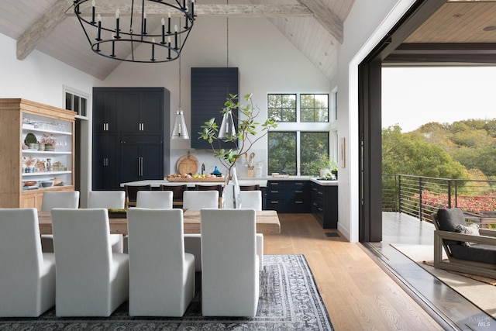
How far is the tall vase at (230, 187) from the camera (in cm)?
369.9
